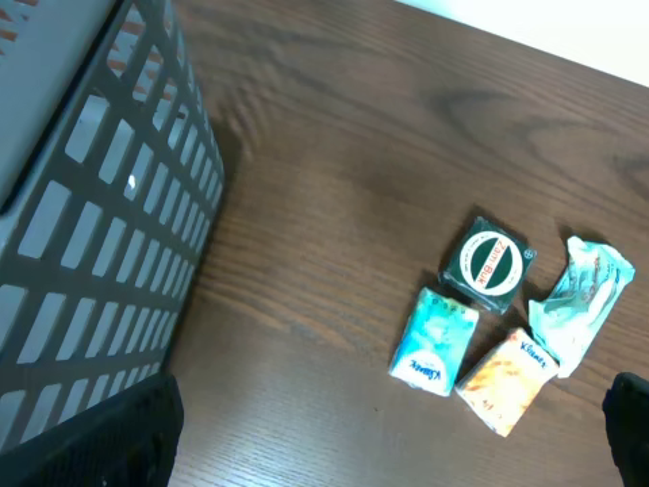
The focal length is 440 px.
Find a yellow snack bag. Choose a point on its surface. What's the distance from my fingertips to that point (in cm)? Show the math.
Where the fingertips would meet: pixel (385, 399), depth ≈ 9.5 cm
Yellow snack bag: pixel (502, 384), depth ≈ 35.2 cm
Forward = object depth − fingertip depth = 35.2 − 9.5 = 25.7 cm
Right of the fingertips ≈ 9.1 cm
Down from the fingertips ≈ 7.9 cm
Distance = √(forward² + right² + down²) = √(25.7² + 9.1² + 7.9²) = 28.4 cm
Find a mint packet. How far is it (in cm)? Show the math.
Position in the image: (442, 322)
Edge pixels: (417, 387), (451, 300)
Span in the image = √((451 − 417)² + (387 − 300)²) = 93 px
Physical span ≈ 7.5 cm
Distance = focal length × physical span ÷ span in the image = 440 × 7.5 ÷ 93 = 35.5 cm
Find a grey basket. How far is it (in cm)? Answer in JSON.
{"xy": [91, 169], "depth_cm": 16.2}
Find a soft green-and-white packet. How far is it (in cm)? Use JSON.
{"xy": [565, 318], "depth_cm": 36.2}
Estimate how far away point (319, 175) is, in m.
0.41
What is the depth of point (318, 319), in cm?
37.9
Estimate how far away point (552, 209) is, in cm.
42.5
